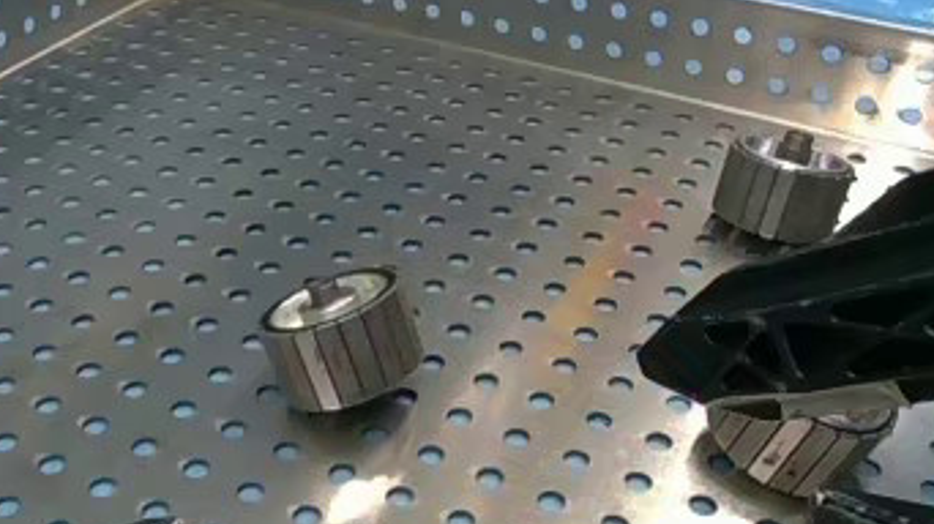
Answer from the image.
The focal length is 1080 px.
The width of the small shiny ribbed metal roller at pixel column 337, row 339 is 3.4 cm.
